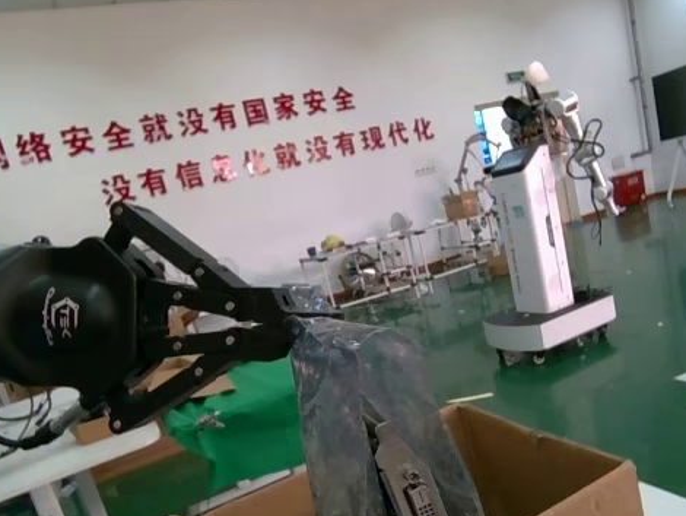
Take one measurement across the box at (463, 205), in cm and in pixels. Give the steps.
Actual size ≈ 34.8 cm
Edge pixels: (445, 209), (480, 202)
Size in the image = √((480 - 445)² + (209 - 202)²) = 36 px
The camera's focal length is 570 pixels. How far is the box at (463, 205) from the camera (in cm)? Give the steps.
Depth = focal length · actual size / size in the image = 570 · 34.8 / 36 = 551.0 cm
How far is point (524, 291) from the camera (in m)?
3.300
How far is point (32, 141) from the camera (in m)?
5.091
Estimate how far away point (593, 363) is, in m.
2.990
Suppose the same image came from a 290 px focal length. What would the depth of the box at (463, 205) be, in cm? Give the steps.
Depth = focal length · actual size / size in the image = 290 · 34.8 / 36 = 280.3 cm
